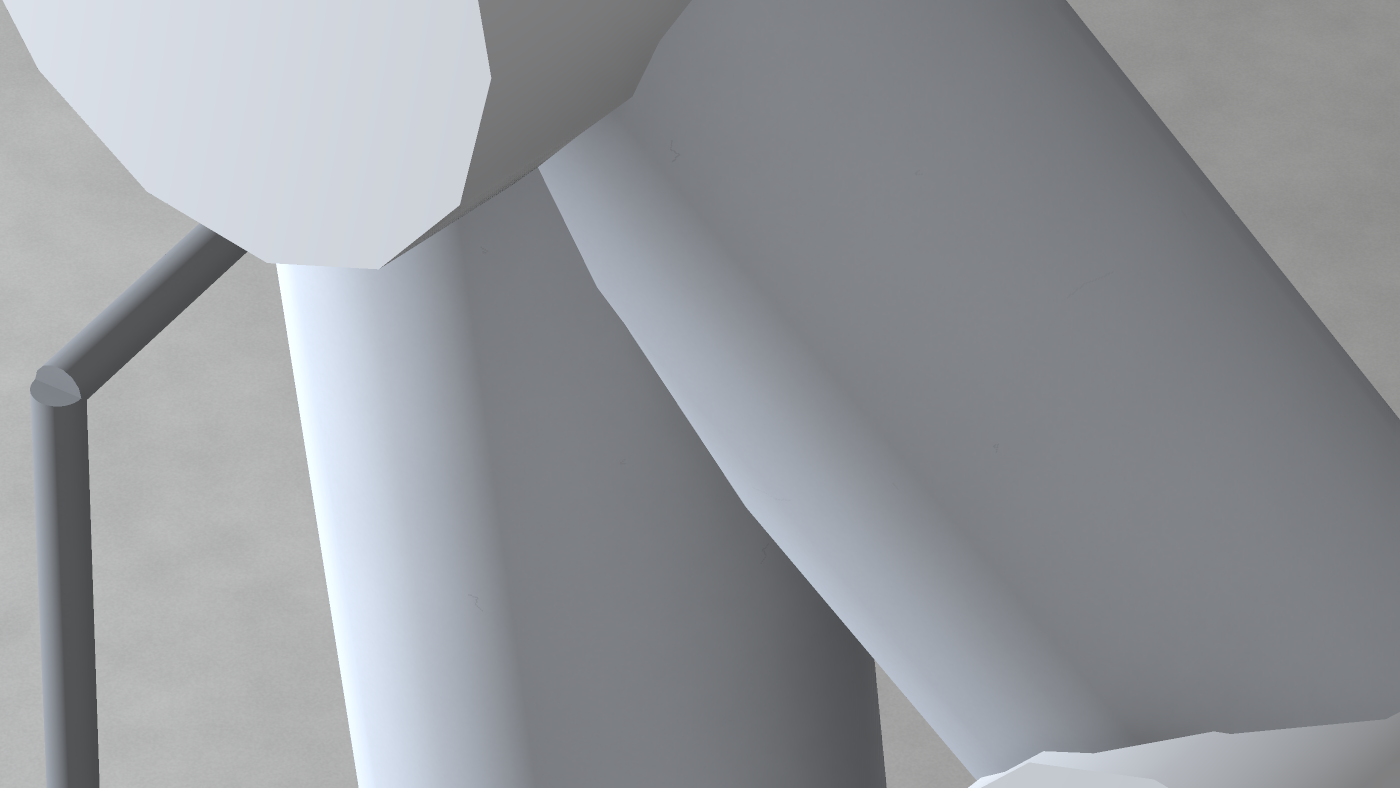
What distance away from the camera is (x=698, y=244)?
77.9cm

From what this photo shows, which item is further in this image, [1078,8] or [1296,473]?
[1078,8]

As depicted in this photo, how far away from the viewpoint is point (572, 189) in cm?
78.2

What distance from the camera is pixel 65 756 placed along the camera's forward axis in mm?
1132

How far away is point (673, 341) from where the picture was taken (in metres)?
0.793

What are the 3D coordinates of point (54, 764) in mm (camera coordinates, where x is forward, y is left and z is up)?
(1135, 131, -75)

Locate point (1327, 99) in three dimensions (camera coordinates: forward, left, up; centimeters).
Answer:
(158.0, -17.7, 8.3)

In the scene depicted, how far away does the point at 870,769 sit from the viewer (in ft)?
2.878

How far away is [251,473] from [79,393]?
35.6 cm

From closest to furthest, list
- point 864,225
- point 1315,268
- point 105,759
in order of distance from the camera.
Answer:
point 864,225
point 105,759
point 1315,268

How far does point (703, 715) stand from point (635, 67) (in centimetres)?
11.8

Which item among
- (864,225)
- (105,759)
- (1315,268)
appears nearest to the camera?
(864,225)

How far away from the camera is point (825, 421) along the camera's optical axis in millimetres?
788

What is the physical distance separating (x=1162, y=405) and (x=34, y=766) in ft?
1.981

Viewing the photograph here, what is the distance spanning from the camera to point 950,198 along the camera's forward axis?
77.7 centimetres

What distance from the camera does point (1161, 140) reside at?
80.8 centimetres

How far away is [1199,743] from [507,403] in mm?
111

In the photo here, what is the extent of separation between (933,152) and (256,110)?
0.094 m

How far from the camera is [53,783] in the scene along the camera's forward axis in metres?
1.139

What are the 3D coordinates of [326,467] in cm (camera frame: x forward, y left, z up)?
(83.4, 5.6, -1.1)

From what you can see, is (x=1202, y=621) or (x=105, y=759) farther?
(x=105, y=759)
